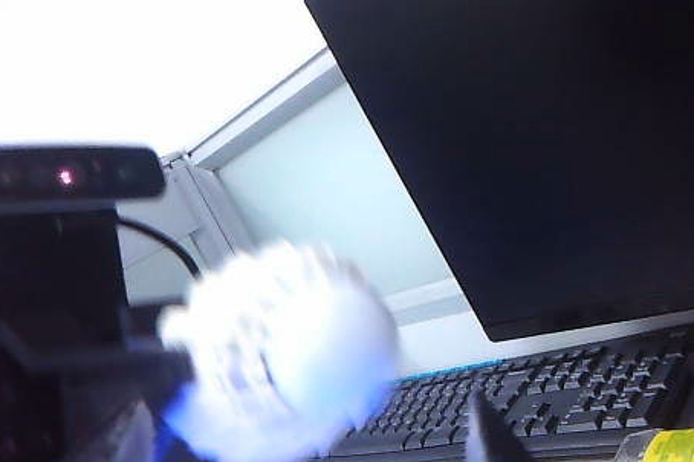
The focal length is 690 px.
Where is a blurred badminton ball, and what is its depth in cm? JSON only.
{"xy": [280, 354], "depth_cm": 16.9}
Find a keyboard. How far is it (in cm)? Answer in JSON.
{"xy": [554, 400], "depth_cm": 54.0}
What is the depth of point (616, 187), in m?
0.439
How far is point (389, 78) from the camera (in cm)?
54.1
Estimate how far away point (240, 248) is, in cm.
95.0
